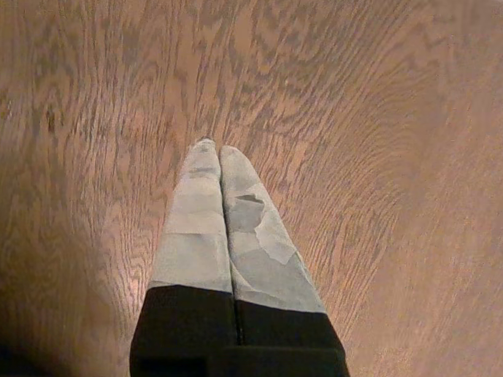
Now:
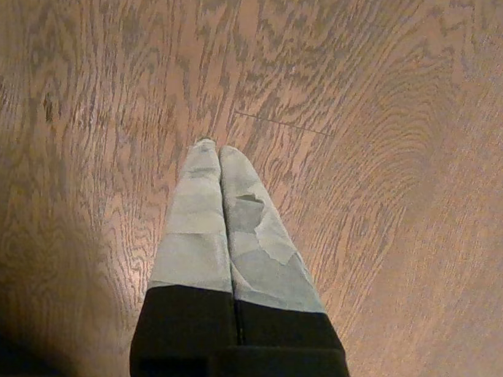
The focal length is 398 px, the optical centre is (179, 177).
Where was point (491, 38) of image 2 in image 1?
[473, 53]
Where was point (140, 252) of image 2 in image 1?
[139, 260]
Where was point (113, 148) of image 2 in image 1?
[113, 158]
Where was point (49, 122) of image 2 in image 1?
[52, 132]
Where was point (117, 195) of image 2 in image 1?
[116, 204]
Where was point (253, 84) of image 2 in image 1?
[248, 95]
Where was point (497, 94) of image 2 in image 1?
[481, 105]
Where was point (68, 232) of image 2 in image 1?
[68, 240]
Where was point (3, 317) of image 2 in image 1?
[2, 326]
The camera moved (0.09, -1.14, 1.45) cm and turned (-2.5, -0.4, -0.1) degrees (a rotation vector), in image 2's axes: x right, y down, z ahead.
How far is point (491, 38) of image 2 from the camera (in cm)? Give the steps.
Same point in image 1: (473, 53)
Lens distortion: too large to triangulate
Depth by eye ≈ 44.4 cm
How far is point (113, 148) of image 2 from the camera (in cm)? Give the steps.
Same point in image 1: (113, 158)
Lens distortion: small
Corrected for the turn = (113, 158) rotated by (2.5, 0.4, 0.1) degrees = (116, 140)
Shift in y = 140 − 148 = -8 px, too small to triangulate
Depth by eye ≈ 47.9 cm
